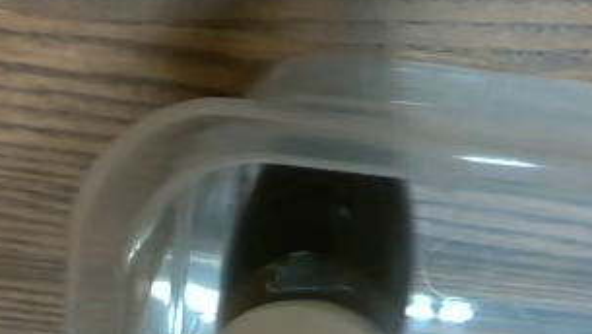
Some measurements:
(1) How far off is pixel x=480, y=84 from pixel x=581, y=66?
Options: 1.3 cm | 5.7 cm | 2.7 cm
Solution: 2.7 cm
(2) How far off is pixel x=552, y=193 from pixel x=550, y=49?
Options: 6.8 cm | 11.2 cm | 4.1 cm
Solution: 4.1 cm
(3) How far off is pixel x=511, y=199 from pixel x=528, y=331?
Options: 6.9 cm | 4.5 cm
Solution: 4.5 cm
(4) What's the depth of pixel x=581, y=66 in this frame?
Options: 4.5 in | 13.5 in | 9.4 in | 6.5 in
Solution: 6.5 in
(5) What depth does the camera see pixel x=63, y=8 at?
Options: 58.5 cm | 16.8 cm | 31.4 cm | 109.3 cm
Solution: 16.8 cm
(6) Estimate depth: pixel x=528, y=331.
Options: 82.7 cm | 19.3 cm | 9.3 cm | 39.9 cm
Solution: 19.3 cm
